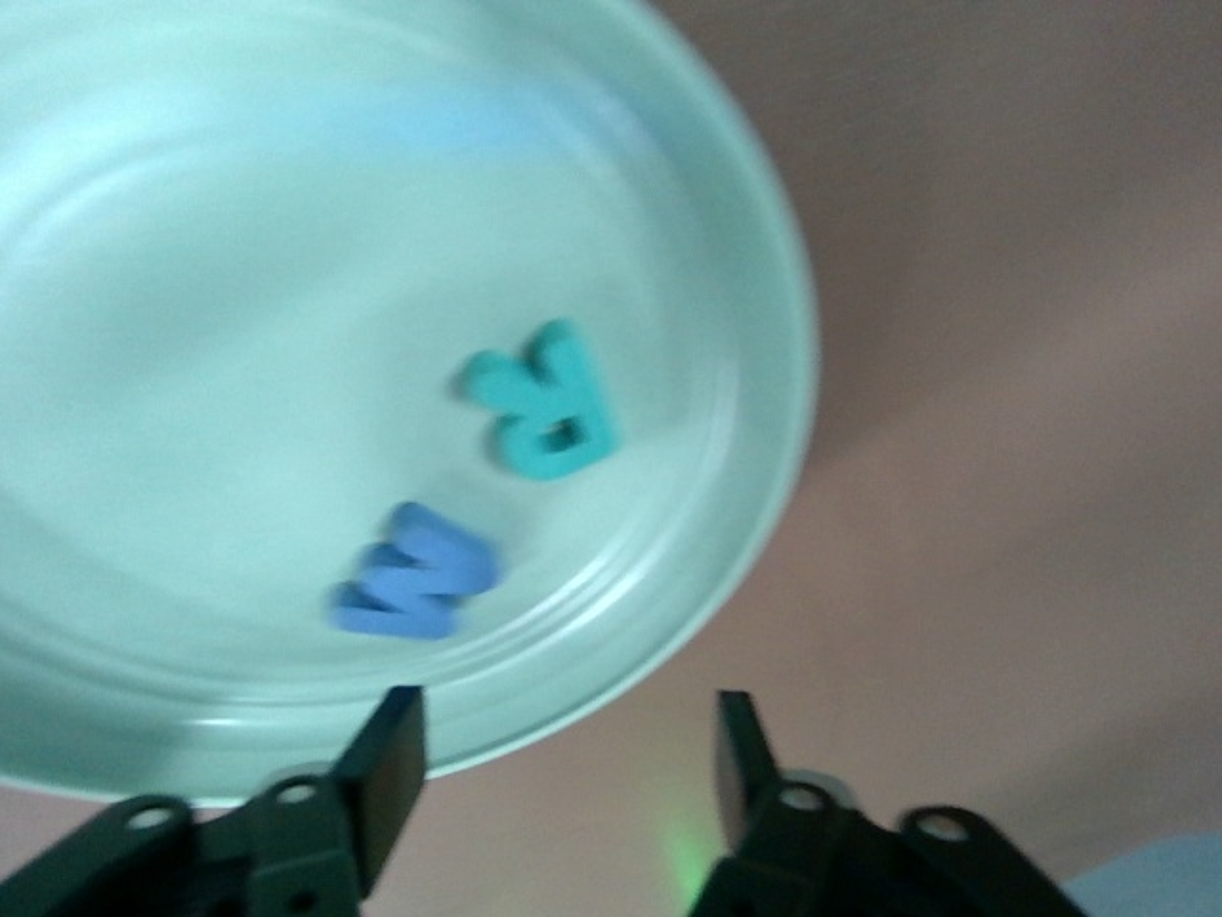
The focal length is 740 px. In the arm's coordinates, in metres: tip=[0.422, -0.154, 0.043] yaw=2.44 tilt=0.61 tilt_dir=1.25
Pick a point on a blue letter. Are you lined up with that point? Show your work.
Blue letter: pixel (417, 570)
Spot straight below the gripper: (533, 597)
Gap right in the picture ≈ -0.027 m
Gap up in the picture ≈ 0.021 m
Picture right, in the arm's axes = (cos(yaw), sin(yaw)) = (cos(2.44), sin(2.44)) = (-0.764, 0.645)
Picture up, in the arm's axes = (-sin(yaw), cos(yaw)) = (-0.645, -0.764)
Move = gap right × picture right + gap up × picture up = -0.027 × (-0.764, 0.645) + 0.021 × (-0.645, -0.764) = (0.007, -0.033) m
Goal = tip + move = (0.422, -0.154) + (0.007, -0.033) = (0.429, -0.187) m
Length of the move = √(0.007² + (-0.033)²) = 0.034 m
Lined up (within 0.02 m)? 0.034 ≥ 0.02, so no
